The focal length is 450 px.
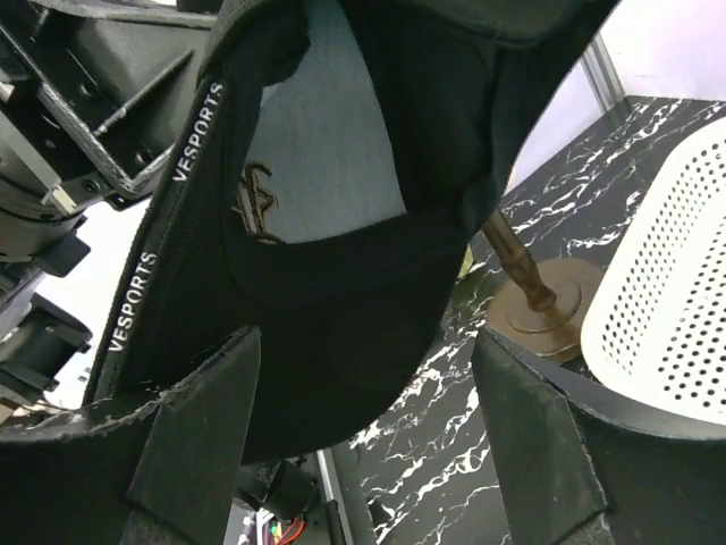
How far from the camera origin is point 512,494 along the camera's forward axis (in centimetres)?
10.9

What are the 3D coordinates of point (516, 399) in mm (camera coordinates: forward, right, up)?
(104, 35, -29)

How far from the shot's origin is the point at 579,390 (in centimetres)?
8.9

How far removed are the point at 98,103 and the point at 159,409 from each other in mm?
135

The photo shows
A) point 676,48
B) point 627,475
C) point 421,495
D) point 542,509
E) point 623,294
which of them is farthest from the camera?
point 676,48

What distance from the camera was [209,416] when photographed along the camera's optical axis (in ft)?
0.34

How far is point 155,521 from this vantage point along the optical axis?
77 mm

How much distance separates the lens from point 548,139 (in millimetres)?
782

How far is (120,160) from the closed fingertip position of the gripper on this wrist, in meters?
0.11

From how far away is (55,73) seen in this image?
15.7 centimetres

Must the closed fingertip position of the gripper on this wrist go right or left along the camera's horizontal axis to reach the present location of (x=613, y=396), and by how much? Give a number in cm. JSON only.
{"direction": "right", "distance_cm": 5.0}

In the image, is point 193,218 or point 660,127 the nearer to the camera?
point 193,218

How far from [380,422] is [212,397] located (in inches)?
20.67

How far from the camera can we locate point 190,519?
0.09 metres

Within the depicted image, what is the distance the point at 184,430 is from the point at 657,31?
789mm

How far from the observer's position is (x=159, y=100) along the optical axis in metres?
0.16

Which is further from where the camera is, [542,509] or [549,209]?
[549,209]

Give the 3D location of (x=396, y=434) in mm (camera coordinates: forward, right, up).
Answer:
(568, 37, -201)

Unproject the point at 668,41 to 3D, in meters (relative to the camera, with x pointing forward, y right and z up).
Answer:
(0.615, 0.422, 0.330)

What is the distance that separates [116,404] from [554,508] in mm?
85

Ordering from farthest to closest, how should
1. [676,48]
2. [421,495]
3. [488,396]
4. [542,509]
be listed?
[676,48]
[421,495]
[488,396]
[542,509]

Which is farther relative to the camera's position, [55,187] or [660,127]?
[660,127]

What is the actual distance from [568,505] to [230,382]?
0.08 metres

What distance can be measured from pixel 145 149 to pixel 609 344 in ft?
1.31

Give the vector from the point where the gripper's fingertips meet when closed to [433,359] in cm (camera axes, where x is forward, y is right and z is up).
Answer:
(47.0, 9.4, -9.5)

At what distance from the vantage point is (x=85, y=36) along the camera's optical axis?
0.15m

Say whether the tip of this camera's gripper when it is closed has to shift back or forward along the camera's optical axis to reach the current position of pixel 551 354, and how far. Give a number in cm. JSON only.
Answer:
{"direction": "forward", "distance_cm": 33.3}
